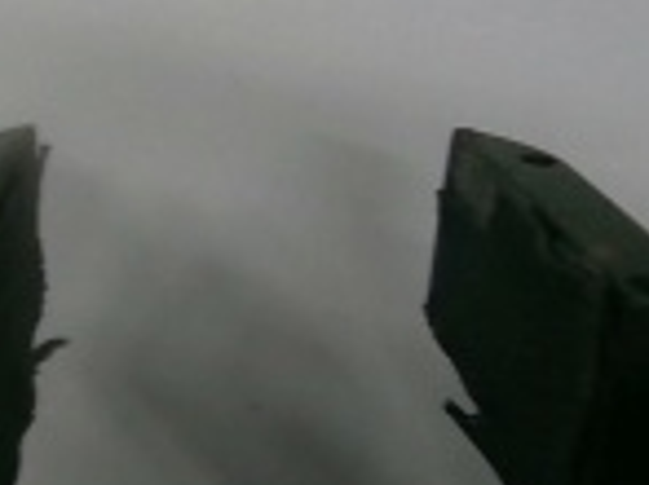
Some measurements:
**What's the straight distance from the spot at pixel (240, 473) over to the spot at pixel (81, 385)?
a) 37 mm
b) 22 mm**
b

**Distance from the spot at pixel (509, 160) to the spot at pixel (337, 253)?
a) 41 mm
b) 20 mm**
a

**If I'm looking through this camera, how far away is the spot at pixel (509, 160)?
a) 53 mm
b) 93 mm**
b

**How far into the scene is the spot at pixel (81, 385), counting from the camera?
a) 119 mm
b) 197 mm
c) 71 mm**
a

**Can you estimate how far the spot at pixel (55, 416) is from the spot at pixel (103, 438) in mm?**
7 mm.

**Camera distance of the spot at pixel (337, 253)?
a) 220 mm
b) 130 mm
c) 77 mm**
b

